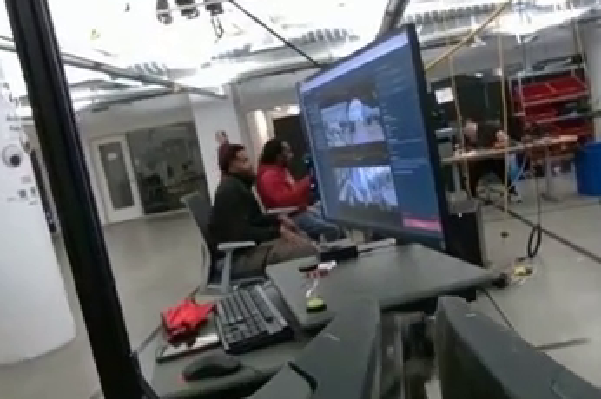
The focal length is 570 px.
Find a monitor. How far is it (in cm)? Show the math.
Position in the image: (363, 98)
Endpoints: (357, 53), (385, 235)
Size in the image = sqrt((385 - 357)^2 + (235 - 53)^2) = 184 px
Actual size: about 41.0 cm
Depth = focal length * actual size / size in the image = 570 * 41.0 / 184 = 127.0 cm
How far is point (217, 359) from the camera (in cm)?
121.1
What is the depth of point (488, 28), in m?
5.838
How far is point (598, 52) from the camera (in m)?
6.040
